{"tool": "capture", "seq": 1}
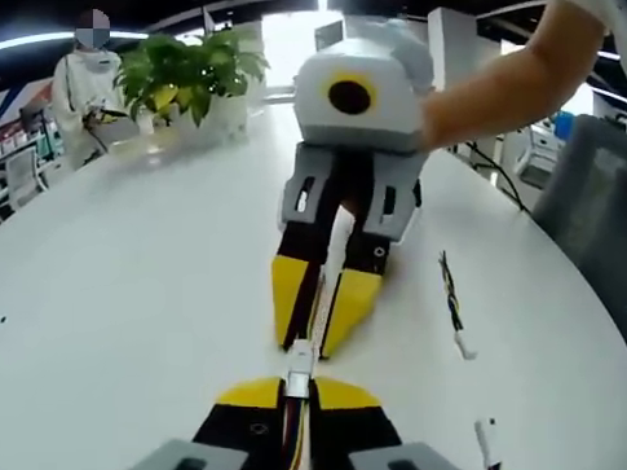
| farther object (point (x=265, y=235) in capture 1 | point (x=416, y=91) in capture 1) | point (x=265, y=235) in capture 1 |
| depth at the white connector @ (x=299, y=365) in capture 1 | 12.1 centimetres |
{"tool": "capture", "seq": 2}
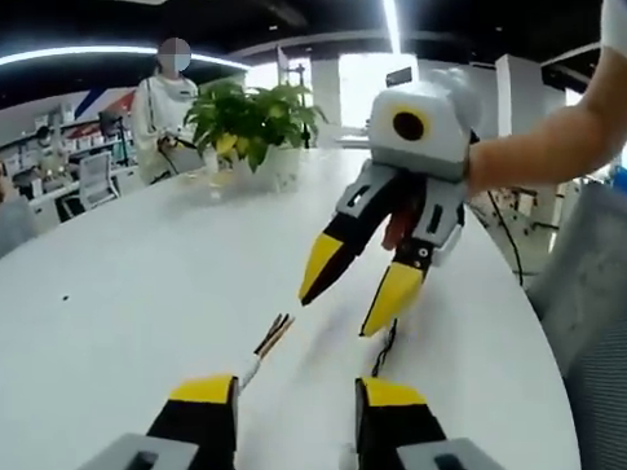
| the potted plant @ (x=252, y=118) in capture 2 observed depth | 62.1 centimetres |
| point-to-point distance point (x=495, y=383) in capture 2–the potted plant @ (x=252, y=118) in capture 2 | 68.1 centimetres |
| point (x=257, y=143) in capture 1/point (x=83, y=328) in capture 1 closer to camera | point (x=83, y=328) in capture 1 |
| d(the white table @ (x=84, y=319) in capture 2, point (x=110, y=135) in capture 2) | 423.3 centimetres |
